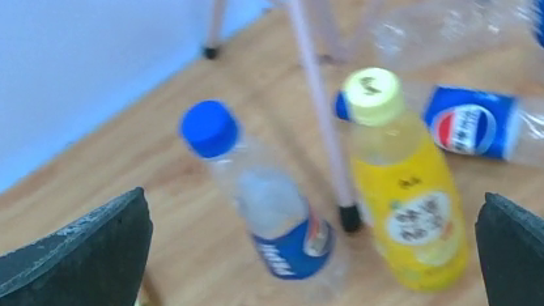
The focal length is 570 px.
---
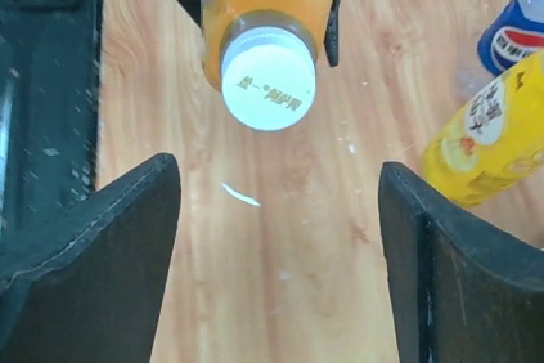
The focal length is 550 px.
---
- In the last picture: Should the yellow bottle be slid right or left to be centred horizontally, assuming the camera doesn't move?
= left
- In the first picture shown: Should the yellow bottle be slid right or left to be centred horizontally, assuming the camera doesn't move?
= left
